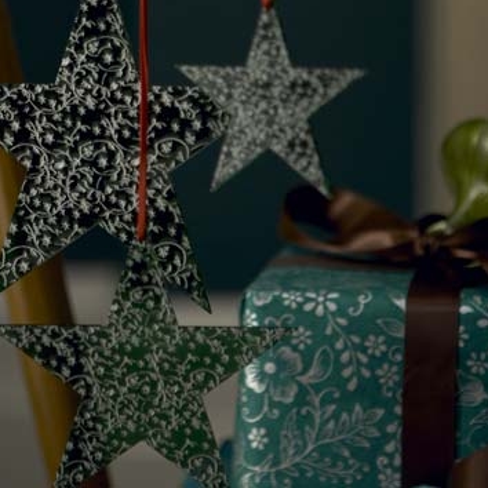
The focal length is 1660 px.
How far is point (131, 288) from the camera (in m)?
0.567
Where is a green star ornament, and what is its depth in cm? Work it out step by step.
Location: (270, 104)
Edge pixels: (263, 8), (295, 171)
Apparent span = √((295 − 263)² + (171 − 8)²) = 166 px
True span ≈ 6.8 cm
Depth = focal length × true span / apparent span = 1660 × 6.8 / 166 = 68.0 cm
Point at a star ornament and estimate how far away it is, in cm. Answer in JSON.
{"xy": [91, 148], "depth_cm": 56.5}
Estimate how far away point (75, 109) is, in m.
0.566
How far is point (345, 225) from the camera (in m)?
0.799
